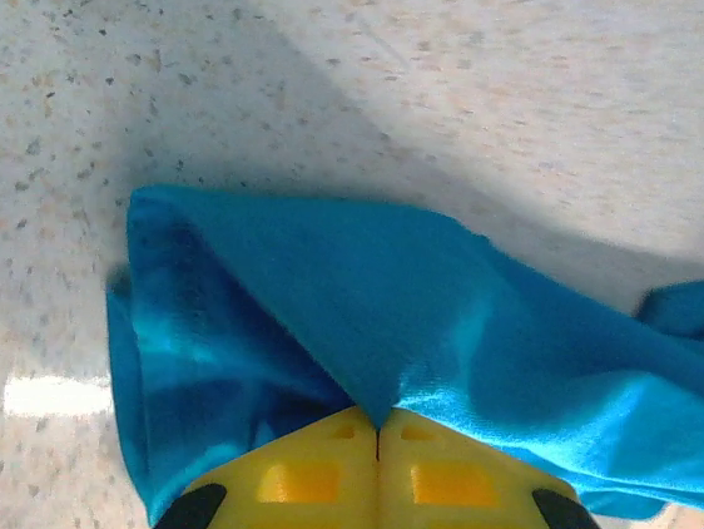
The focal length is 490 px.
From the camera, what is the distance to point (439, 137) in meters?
0.204

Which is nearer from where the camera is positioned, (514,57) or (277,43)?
(277,43)

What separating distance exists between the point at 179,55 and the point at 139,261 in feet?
0.212

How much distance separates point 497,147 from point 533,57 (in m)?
0.042

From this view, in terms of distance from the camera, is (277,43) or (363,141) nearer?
(277,43)

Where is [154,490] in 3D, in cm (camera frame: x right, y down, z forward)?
(-7.3, 8.4, 18.5)

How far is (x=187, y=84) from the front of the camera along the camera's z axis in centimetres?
15.1

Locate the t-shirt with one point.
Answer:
(383, 320)

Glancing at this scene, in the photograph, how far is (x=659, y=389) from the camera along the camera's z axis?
0.773 ft

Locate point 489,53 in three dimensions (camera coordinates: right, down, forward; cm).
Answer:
(5.8, -8.9, 20.1)

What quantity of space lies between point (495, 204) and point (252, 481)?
197 millimetres

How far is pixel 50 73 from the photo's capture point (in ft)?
0.441

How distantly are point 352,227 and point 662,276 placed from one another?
0.282 m

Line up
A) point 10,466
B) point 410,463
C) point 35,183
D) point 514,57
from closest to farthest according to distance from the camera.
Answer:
point 410,463 → point 35,183 → point 10,466 → point 514,57

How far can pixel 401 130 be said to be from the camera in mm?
194

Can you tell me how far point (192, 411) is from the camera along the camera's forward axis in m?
0.177

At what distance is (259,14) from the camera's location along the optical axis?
6.05 inches

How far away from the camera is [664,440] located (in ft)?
0.800
